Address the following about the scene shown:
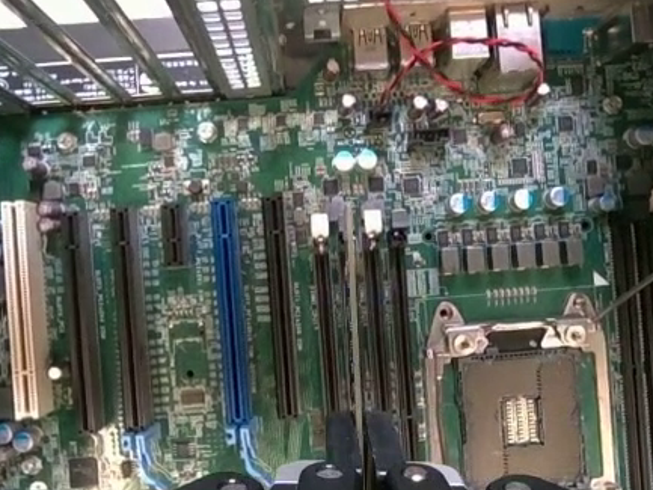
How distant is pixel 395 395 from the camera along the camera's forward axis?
24.2 cm

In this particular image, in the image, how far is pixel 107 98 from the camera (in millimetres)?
240

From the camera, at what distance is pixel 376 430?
139 millimetres

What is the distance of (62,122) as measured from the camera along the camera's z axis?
0.811ft

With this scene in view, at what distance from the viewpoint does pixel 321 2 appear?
21.6 cm

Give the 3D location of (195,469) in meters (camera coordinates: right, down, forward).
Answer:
(-0.055, 0.094, 0.243)

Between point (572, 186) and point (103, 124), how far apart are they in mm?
199

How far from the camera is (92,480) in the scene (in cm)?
24.1

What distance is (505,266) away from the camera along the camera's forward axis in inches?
9.61

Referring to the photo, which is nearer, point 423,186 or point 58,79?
point 58,79

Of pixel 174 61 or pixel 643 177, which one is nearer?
pixel 174 61

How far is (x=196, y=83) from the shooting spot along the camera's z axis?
23.2 centimetres

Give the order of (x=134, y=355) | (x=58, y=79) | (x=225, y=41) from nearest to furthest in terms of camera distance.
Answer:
(x=225, y=41), (x=58, y=79), (x=134, y=355)

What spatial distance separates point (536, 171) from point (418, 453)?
12.7cm

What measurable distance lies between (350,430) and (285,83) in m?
0.160

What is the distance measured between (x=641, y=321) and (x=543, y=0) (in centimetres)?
13.6

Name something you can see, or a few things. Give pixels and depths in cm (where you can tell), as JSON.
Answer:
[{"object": "empty processor socket", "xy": [518, 401], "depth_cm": 24.6}, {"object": "ram", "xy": [356, 349]}]

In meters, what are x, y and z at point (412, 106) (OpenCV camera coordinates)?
(0.035, -0.056, 0.242)
